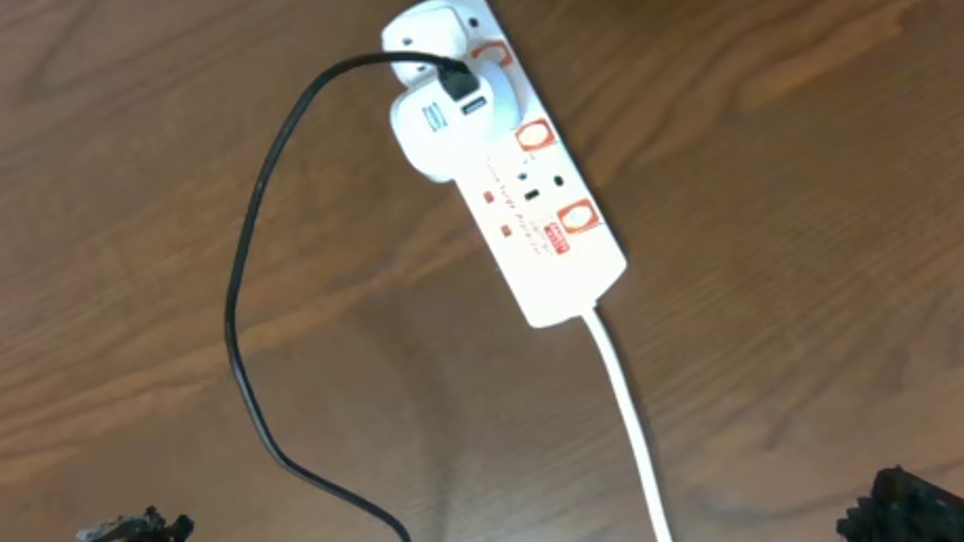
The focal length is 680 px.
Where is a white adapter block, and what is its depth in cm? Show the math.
Pixel: (515, 177)
Edge pixels: (454, 182), (555, 129)
Span in the image = sqrt((555 - 454)^2 + (182 - 129)^2) = 114 px
Real span: about 6.5 cm
Distance = focal length * real span / span in the image = 680 * 6.5 / 114 = 38.8 cm
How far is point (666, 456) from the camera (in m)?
0.394
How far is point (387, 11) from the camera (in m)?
0.435
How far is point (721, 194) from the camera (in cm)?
40.1
